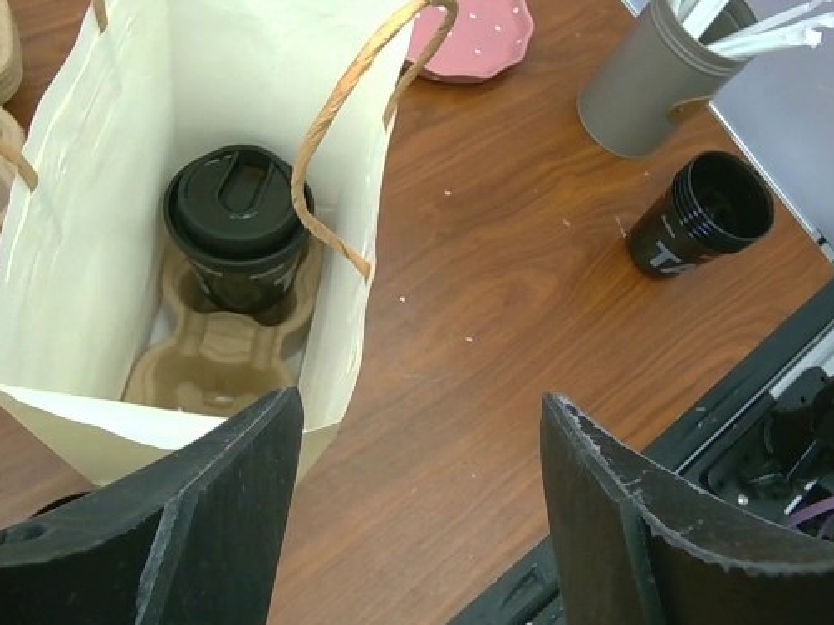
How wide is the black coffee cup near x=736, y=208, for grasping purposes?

76 mm

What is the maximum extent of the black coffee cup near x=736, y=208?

130 mm

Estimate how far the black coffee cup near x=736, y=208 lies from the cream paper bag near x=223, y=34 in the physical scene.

454 mm

